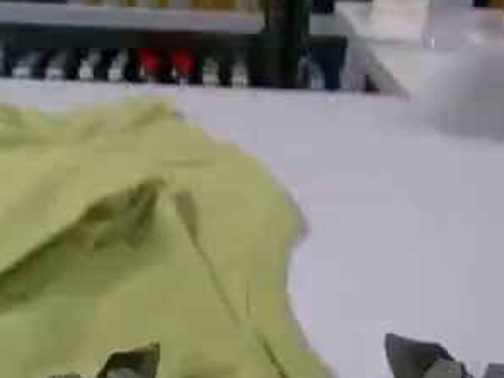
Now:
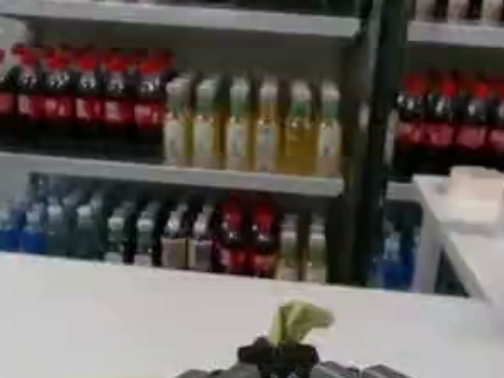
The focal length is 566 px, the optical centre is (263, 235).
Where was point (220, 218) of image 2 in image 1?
[136, 65]
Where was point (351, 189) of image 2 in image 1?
[272, 30]
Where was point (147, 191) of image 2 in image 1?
[52, 43]
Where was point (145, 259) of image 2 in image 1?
hidden
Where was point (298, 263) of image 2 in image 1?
hidden
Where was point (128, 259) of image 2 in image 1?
hidden
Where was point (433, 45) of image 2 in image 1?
out of view
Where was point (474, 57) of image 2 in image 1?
out of view
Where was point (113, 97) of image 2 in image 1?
out of view
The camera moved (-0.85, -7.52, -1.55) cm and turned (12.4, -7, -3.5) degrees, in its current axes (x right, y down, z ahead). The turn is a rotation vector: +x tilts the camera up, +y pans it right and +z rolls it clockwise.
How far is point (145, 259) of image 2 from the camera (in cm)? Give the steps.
Match in image 1: hidden, so can't triangulate
Depth ≈ 141.7 cm
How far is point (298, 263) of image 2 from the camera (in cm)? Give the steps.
Match in image 1: hidden, so can't triangulate
Depth ≈ 141.0 cm
